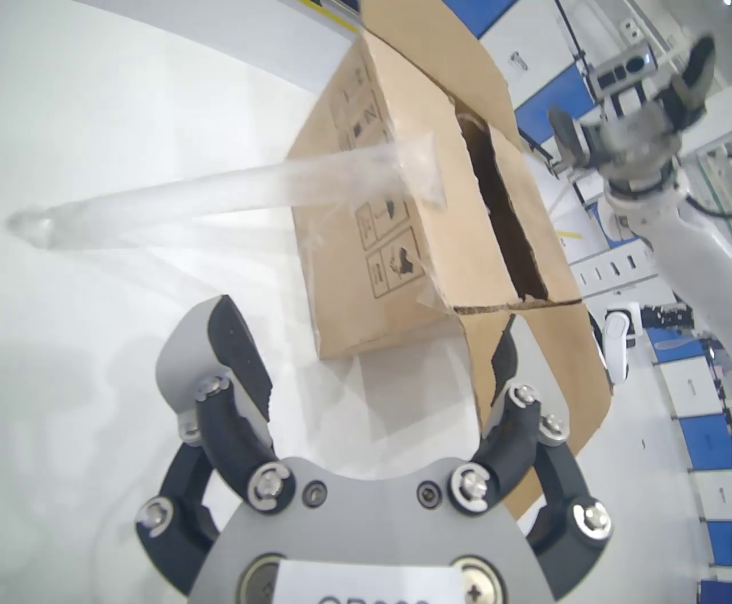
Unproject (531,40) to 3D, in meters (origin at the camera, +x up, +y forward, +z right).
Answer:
(2.531, 2.419, 1.519)

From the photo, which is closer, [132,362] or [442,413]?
[132,362]

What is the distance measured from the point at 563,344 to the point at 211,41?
64.74 inches

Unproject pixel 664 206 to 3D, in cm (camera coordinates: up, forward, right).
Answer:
(10.6, 27.6, 32.1)

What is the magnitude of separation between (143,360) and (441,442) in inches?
12.52

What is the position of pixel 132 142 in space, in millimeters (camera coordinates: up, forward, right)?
(139, 223, -210)

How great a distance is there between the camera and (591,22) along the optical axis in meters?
3.266

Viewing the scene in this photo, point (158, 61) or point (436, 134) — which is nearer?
point (436, 134)

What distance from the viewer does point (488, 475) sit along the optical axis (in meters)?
0.061

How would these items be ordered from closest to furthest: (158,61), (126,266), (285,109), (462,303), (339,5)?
(462,303)
(126,266)
(158,61)
(285,109)
(339,5)

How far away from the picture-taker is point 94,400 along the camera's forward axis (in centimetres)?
16.3

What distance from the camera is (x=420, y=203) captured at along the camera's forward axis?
0.551ft

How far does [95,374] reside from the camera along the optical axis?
16.8 cm

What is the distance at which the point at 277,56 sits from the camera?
1.295m

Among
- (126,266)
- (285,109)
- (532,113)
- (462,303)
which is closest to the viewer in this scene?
(462,303)

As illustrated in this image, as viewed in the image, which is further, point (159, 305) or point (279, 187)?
point (159, 305)

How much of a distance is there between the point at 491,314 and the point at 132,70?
0.393 meters

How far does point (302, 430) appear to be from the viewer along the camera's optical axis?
0.783 ft

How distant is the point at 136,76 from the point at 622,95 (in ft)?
1.672

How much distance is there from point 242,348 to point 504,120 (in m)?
0.437

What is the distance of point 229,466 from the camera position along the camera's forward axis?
0.066m

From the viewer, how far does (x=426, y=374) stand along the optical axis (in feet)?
1.174

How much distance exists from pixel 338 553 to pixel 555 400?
0.074m
